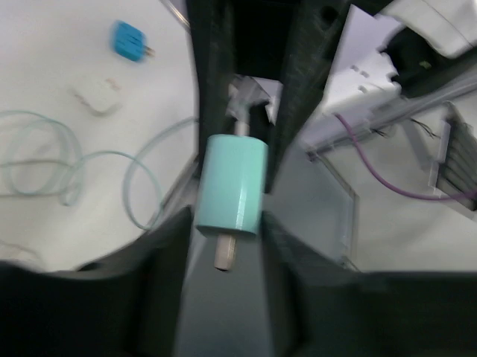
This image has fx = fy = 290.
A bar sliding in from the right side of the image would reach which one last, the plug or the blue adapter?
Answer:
The blue adapter.
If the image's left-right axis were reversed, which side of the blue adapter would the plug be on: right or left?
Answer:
Left.
